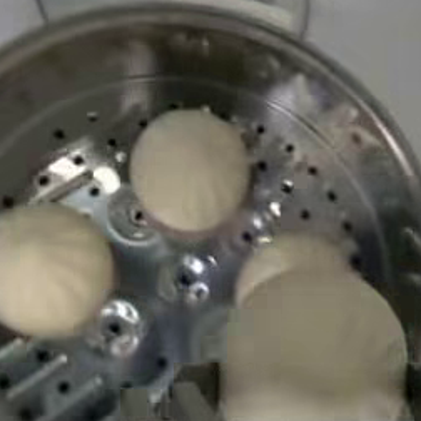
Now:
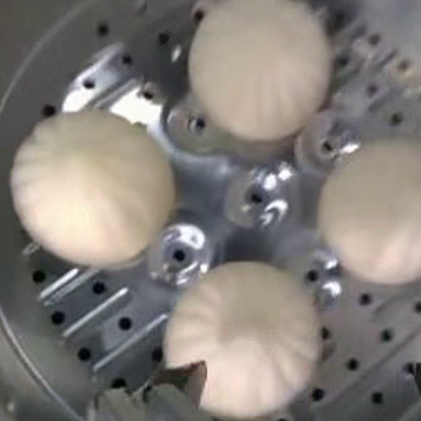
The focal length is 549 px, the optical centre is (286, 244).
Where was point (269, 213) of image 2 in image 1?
[195, 292]
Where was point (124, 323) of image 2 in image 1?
[63, 387]
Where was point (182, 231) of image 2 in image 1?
[119, 307]
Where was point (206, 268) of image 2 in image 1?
[137, 340]
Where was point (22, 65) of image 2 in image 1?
out of view
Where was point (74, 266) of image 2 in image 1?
[20, 336]
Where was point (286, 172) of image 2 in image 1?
[211, 258]
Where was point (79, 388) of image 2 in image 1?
out of view
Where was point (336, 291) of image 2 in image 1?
hidden
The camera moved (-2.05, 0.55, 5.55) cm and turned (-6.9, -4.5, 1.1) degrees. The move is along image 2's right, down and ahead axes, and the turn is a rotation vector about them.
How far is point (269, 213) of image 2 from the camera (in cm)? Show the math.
Match in image 1: (195, 292)
Lens distortion: small
With the camera's turn undone = (195, 292) rotated by (6.9, 4.5, -1.1) degrees = (239, 227)
Parallax in x = 239 − 269 = -30 px
Pixels from centre = 239 − 286 = -47 px
Depth = (focal length × move right − pixels from centre × move ahead) ÷ parallax = (549 × (-2.05) − (-47) × 5.55) ÷ (-30) = (-1125.45 − (-260.85)) ÷ (-30) = -864.6 ÷ (-30) = 28.8 cm
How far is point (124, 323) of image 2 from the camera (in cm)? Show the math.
Match in image 1: (63, 387)
Lens distortion: small
With the camera's turn undone = (63, 387) rotated by (6.9, 4.5, -1.1) degrees = (118, 319)
Parallax in x = 118 − 124 = -6 px, too small to triangulate
Estimated depth ≈ 28.8 cm
